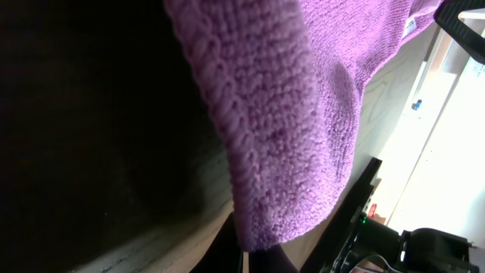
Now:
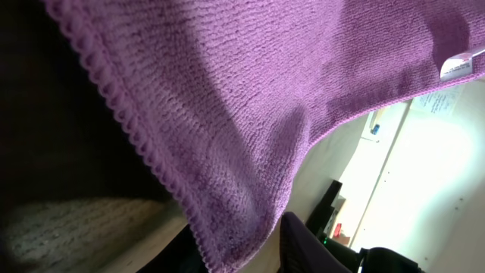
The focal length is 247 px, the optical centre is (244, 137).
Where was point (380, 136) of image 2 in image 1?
[421, 112]
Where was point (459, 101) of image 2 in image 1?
out of view
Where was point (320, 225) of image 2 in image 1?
[359, 204]
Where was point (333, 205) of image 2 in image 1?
[372, 183]
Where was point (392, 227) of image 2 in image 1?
[433, 208]
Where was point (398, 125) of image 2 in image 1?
[444, 99]
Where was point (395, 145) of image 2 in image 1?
[439, 122]
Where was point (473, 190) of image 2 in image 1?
out of view
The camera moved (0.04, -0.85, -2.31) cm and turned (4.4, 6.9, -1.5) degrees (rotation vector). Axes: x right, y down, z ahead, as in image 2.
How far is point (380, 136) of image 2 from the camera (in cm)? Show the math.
In image 1: (421, 112)
Lens distortion: small
Corrected for the turn = (421, 112) rotated by (-4.4, -6.9, 1.5) degrees = (379, 136)
Parallax in x = 379 − 380 = -1 px, too small to triangulate
Depth ≈ 380.5 cm
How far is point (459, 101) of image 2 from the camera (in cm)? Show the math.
In image 1: out of view, so can't triangulate
Depth ≈ 332.6 cm
